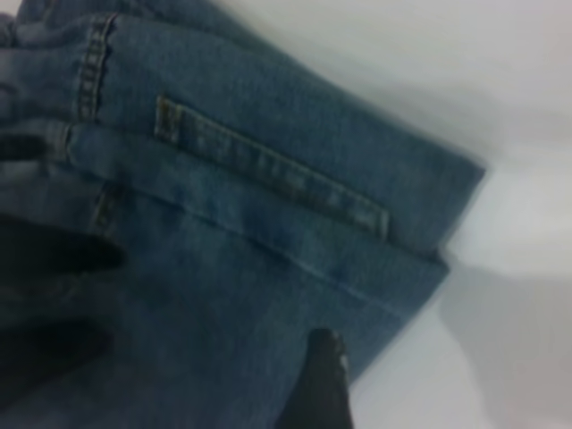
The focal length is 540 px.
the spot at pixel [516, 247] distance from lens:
21 centimetres.
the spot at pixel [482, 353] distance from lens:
21 centimetres.
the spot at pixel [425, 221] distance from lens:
22 centimetres.
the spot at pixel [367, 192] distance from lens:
23 centimetres.
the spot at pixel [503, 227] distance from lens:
21 centimetres.
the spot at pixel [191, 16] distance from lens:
27 centimetres.
